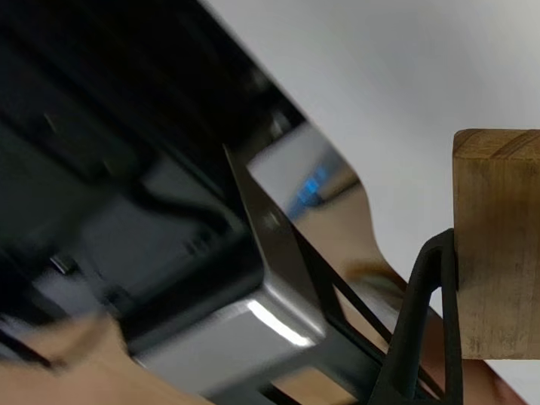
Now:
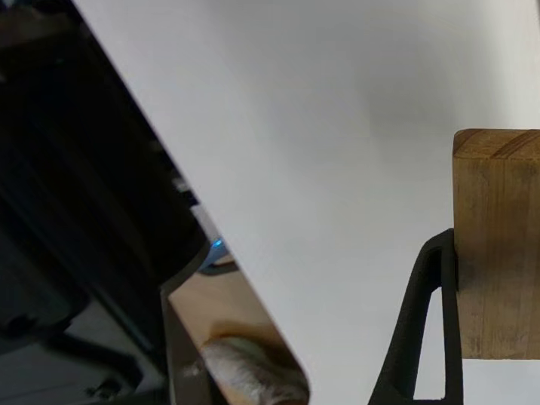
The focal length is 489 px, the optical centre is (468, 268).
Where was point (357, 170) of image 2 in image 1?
out of view
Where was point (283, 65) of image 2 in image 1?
out of view
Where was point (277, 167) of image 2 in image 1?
out of view
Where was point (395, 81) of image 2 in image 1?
out of view
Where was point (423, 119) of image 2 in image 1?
out of view
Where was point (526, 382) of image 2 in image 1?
out of view
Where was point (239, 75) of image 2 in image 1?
out of view
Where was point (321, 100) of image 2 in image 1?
out of view
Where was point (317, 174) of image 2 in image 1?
out of view
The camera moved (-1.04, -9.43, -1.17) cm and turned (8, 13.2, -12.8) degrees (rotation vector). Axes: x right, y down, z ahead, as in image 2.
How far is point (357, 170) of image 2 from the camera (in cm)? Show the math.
Same point in image 1: out of view, so can't triangulate
Depth by eye ~ 23.1 cm
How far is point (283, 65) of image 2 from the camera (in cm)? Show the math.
Same point in image 1: out of view, so can't triangulate
Depth by eye ~ 20.3 cm
